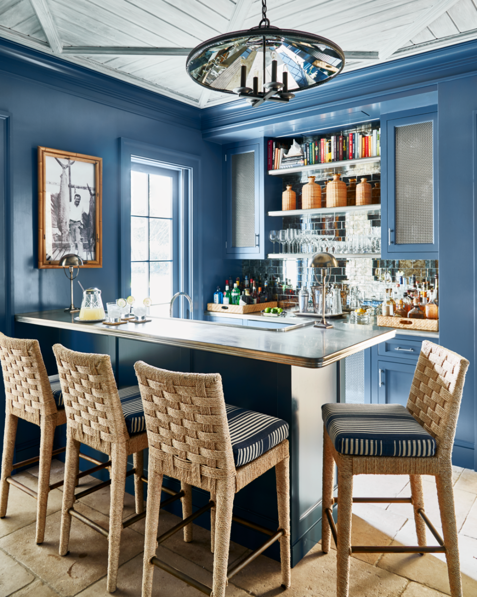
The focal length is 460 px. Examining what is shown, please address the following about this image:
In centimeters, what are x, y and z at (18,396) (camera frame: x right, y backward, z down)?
(-120, -250, 53)

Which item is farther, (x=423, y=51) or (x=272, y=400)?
(x=423, y=51)

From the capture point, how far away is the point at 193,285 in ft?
15.0

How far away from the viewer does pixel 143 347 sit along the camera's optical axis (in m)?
2.70

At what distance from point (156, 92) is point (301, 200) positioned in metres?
1.69

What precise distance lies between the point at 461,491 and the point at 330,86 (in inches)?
121

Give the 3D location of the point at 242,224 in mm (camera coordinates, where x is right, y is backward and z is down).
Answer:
(43, -4719, -757)

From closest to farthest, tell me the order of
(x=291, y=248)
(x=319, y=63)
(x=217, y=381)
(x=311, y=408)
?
(x=217, y=381)
(x=319, y=63)
(x=311, y=408)
(x=291, y=248)

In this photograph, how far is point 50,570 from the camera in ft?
6.87

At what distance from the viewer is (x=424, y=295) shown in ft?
12.8

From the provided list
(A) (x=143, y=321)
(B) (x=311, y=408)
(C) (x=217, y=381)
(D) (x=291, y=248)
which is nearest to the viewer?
(C) (x=217, y=381)

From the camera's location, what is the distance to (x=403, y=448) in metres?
1.75

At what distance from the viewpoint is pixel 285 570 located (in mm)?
1969

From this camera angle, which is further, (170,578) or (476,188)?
(476,188)

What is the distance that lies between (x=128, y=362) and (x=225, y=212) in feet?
8.16

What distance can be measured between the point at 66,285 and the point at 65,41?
1.67 metres

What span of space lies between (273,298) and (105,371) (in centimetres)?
318

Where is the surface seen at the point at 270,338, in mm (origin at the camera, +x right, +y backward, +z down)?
(158, -2273, 195)

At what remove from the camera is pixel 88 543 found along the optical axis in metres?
2.31

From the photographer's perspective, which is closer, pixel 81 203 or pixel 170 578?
pixel 170 578

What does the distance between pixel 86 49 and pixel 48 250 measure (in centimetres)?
142

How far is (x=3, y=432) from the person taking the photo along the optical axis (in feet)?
10.4

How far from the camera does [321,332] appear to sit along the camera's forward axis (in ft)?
8.04
